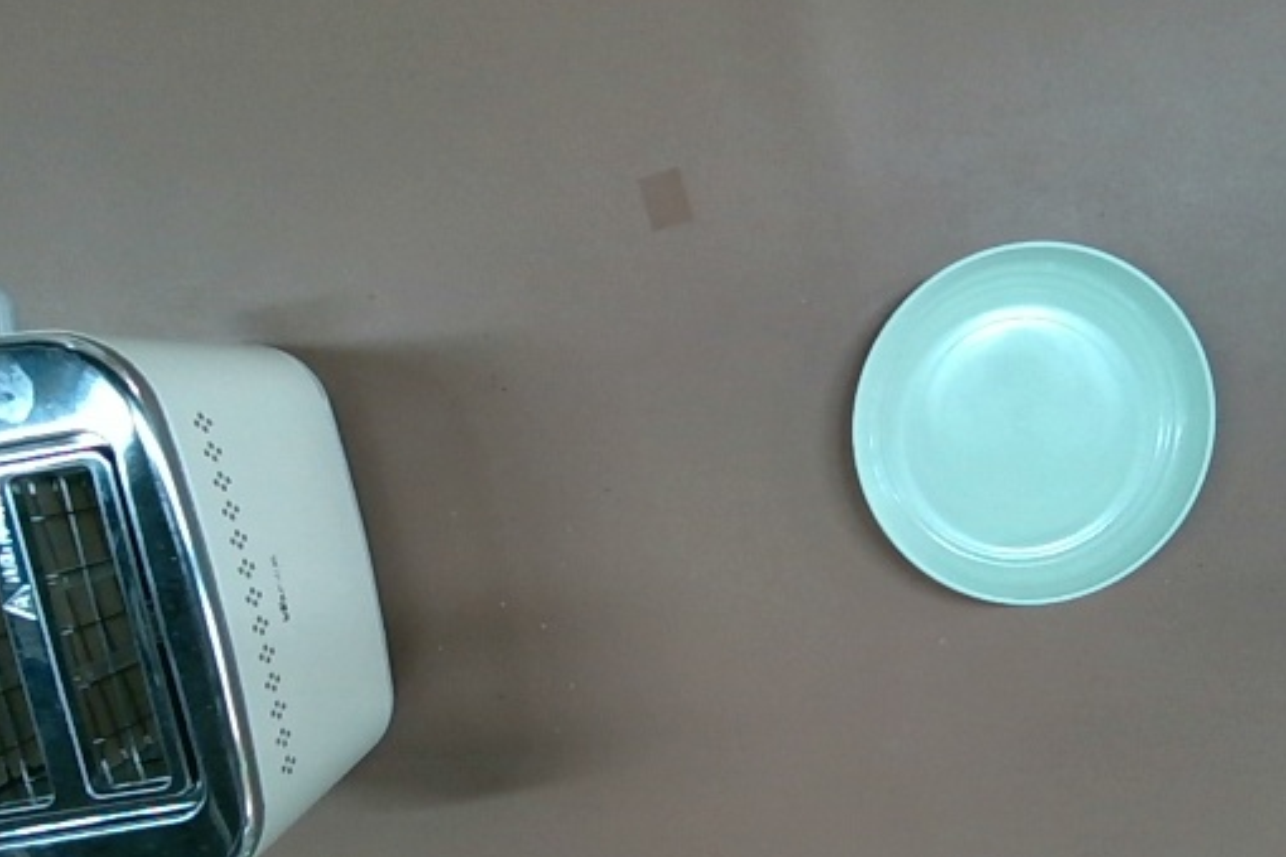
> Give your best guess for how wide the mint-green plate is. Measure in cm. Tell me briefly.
It measures about 20 cm.
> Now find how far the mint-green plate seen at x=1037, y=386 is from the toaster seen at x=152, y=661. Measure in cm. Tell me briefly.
My estimate is 46 cm.
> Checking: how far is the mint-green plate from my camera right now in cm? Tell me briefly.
It's roughly 55 cm from the lens.
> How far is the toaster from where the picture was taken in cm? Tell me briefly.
Roughly 40 cm.
